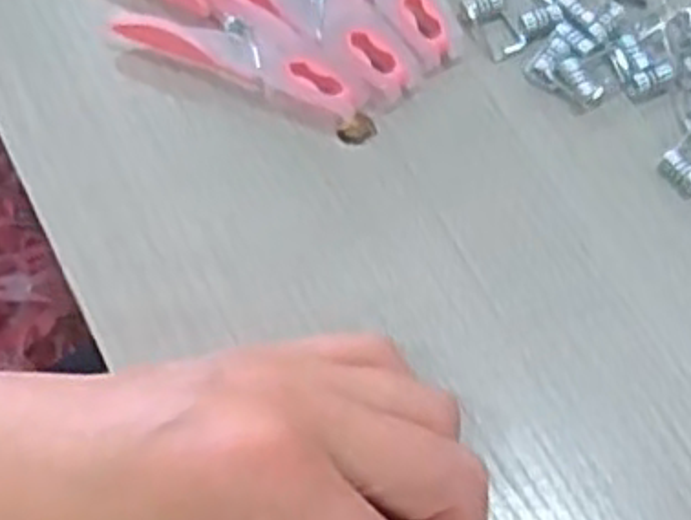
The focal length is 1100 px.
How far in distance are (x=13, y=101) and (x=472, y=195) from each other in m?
0.148

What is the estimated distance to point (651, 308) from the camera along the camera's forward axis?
1.007 feet

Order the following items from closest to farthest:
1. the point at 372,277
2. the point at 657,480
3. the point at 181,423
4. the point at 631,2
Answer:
the point at 181,423
the point at 657,480
the point at 372,277
the point at 631,2

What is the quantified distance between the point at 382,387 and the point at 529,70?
0.437ft

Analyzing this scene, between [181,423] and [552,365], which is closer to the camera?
[181,423]

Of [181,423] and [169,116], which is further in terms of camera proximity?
[169,116]

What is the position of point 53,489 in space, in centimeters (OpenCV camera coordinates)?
(-6.1, 4.8, 23.2)

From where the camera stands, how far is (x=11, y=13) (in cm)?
36.7

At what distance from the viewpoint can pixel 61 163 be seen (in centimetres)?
33.7

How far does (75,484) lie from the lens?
232 millimetres

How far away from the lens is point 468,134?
13.28 inches

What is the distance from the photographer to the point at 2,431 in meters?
0.243

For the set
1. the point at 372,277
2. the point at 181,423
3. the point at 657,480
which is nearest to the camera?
the point at 181,423

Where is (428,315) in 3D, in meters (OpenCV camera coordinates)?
(0.023, 0.016, 0.306)

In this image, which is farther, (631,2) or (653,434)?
(631,2)

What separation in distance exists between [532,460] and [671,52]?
14.1 centimetres

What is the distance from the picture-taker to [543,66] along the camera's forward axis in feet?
1.112

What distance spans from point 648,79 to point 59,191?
0.182 meters

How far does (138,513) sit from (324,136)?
5.60 inches

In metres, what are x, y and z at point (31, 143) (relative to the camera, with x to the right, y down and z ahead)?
(-0.096, -0.035, 0.342)

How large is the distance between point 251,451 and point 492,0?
0.189 m

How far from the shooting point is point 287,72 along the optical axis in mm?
333

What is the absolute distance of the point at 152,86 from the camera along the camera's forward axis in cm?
34.5
